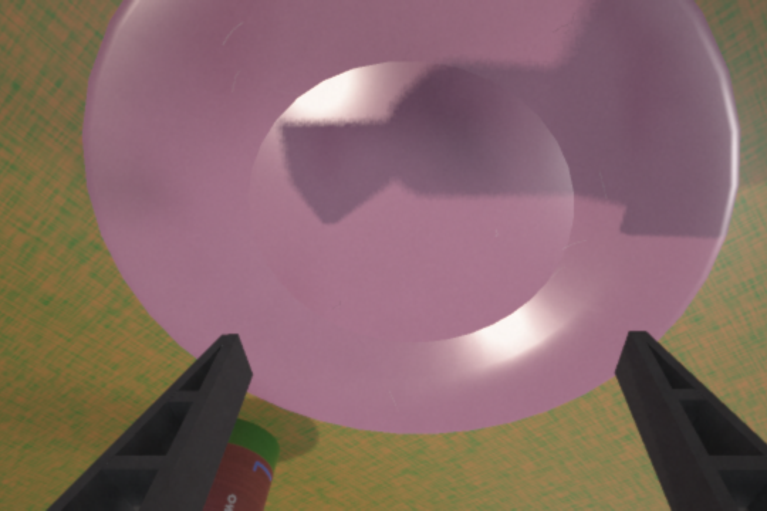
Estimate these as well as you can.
distance gripper fingertips→the surface at (118, 2)?
Answer:
About 13.9cm straight-line.
What distance lies between the plate at (414, 192) and the tips of the gripper?
Answer:
Approximately 6.4cm.
fingertips—the surface at (368, 94) distance?
Answer:
The surface at (368, 94) is 8.3cm away.
